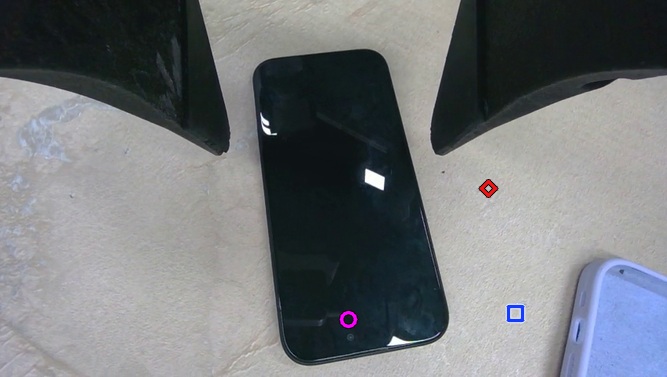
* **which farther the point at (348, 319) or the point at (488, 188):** the point at (488, 188)
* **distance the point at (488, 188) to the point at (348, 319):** 9.3cm
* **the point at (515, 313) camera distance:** 15.2cm
